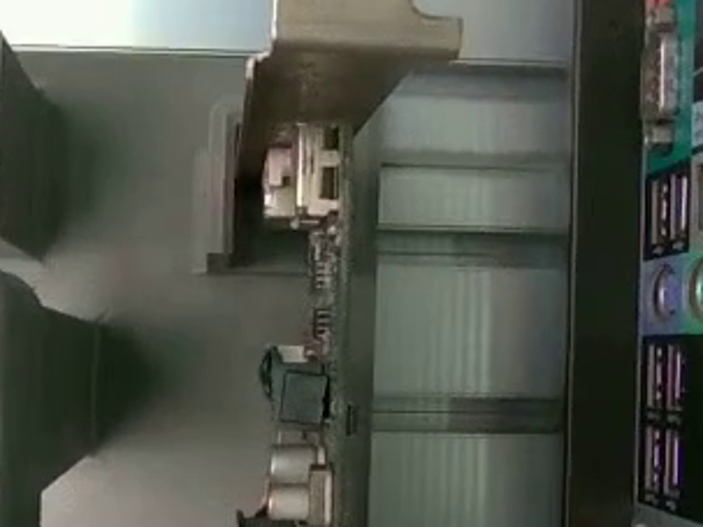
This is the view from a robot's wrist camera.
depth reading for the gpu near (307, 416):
14.7 cm
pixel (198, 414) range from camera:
20.5 cm
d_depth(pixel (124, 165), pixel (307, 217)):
6.2 cm
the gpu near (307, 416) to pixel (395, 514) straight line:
7.9 cm
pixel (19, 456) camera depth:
7.2 cm
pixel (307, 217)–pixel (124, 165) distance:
7.8 cm
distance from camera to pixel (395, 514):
21.6 cm
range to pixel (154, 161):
20.9 cm
